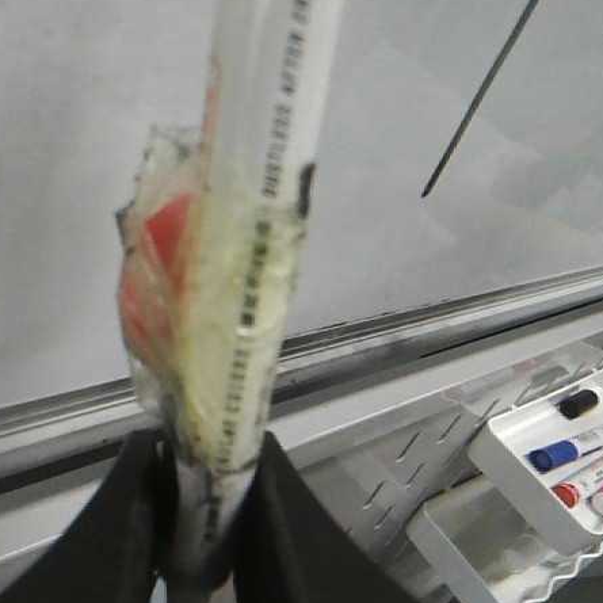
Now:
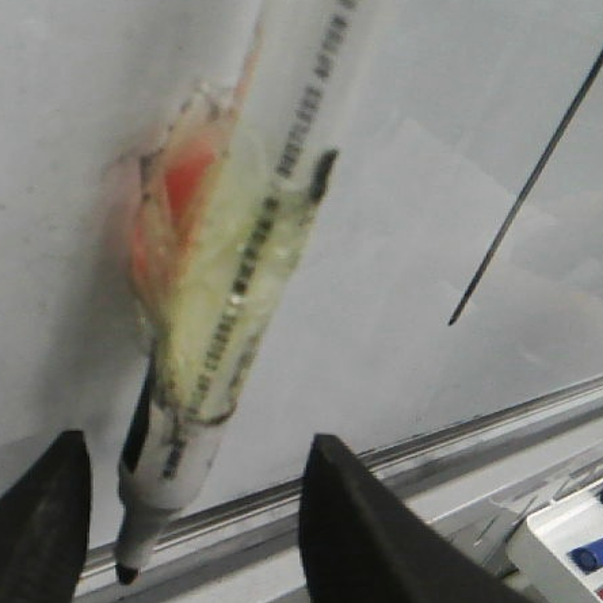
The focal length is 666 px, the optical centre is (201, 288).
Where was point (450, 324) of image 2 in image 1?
[423, 196]
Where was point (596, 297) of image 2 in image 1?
[565, 185]
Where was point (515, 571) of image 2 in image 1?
[478, 474]
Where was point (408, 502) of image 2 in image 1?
[376, 388]
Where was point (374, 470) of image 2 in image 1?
[345, 344]
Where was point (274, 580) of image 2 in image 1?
hidden
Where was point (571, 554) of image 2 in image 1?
[528, 456]
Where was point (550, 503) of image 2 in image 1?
[512, 408]
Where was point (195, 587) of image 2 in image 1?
hidden
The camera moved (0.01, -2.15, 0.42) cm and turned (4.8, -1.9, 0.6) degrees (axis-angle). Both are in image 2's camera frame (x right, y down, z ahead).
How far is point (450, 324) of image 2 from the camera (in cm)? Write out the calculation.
In image 1: (423, 196)
Lens distortion: small
Without the rotation = (423, 196) rotated by (-4.8, 1.9, -0.6) degrees = (445, 249)
Disparity in y = 249 - 324 = -75 px
Pixels from centre = 249 - 288 = -39 px
Depth = (focal length × move down - pixels from centre × move ahead) / disparity = (666 × (-2.15) - (-39) × 0.42) / (-75) = (-1431.9 - (-16.38)) / (-75) = -1415.52 / (-75) = 18.9 cm
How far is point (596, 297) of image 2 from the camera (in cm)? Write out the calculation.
In image 1: (565, 185)
Lens distortion: small
Without the rotation = (565, 185) rotated by (-4.8, 1.9, -0.6) degrees = (590, 236)
Disparity in y = 236 - 297 = -61 px
Pixels from centre = 236 - 288 = -52 px
Depth = (focal length × move down - pixels from centre × move ahead) / disparity = (666 × (-2.15) - (-52) × 0.42) / (-61) = (-1431.9 - (-21.84)) / (-61) = -1410.06 / (-61) = 23.1 cm
